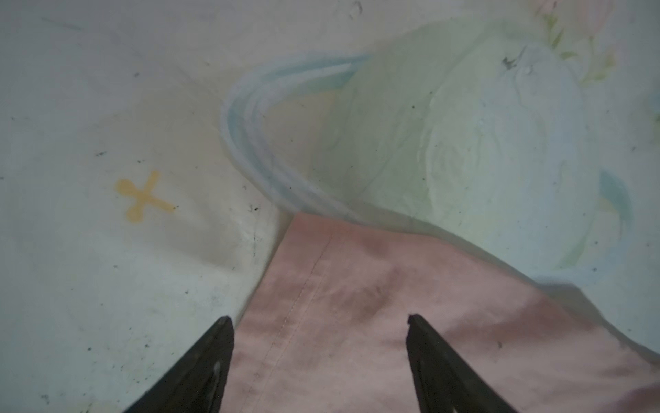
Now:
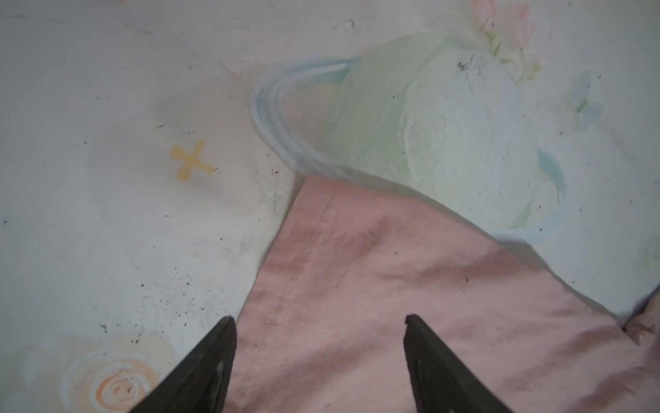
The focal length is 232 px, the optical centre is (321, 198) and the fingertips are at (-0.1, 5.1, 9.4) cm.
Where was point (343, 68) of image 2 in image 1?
[346, 70]
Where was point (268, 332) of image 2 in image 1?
[247, 401]
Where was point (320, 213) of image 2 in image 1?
[311, 264]
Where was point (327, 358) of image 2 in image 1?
out of view
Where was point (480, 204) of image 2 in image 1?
[520, 242]
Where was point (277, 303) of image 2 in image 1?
[257, 368]
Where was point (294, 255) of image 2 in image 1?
[278, 314]
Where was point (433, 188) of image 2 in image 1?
[461, 223]
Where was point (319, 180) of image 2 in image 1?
[311, 221]
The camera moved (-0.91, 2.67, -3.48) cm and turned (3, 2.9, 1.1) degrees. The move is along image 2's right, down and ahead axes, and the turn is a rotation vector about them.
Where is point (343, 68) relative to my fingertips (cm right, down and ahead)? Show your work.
Same point in image 1: (346, 70)
Lens distortion: small, but non-square pixels can throw off triangulation
Depth by eye ≈ 14.9 cm
Right of the camera ≈ 1.4 cm
Down from the camera ≈ -7.8 cm
Offset = (right, down, depth) − fingertips = (1.4, -7.8, 14.9) − (-0.1, 5.1, 9.4) = (1.5, -12.9, 5.5) cm
Between the fingers? no
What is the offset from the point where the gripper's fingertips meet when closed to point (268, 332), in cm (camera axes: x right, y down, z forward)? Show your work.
Same point in image 1: (247, 401)
Lens distortion: small
Without the rotation = (247, 401) rotated by (-3, -2.9, -1.1) degrees = (234, 429)
Parallax in y = 429 − 332 = 97 px
Pixels from centre = 429 − 198 = 231 px
Depth = (focal length × move down − pixels from centre × move ahead) / parallax = (232 × 2.67 − 231 × (-3.48)) / 97 = (619.44 − (-803.88)) / 97 = 1423.32 / 97 = 14.7 cm
Right of the camera ≈ -3.3 cm
Down from the camera ≈ 7.9 cm
Offset = (right, down, depth) − fingertips = (-3.3, 7.9, 14.7) − (-0.1, 5.1, 9.4) = (-3.2, 2.8, 5.3) cm
Between the fingers? no
